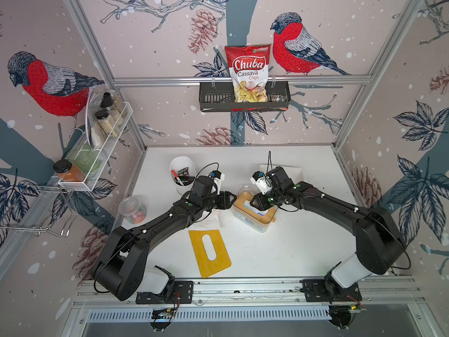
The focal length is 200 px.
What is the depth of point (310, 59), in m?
0.914
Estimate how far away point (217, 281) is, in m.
0.786
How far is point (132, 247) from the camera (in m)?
0.431
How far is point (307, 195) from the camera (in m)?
0.605
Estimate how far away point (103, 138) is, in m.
0.756
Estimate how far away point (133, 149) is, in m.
1.198
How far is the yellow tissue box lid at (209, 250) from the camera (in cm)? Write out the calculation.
Opposite edges: (193, 255), (225, 244)
True span ≈ 13.3 cm
Apparent span = √((225 − 193)² + (255 − 244)²) = 34 px
Depth = focal length × true span / apparent span = 200 × 13.3 / 34 = 78.2 cm
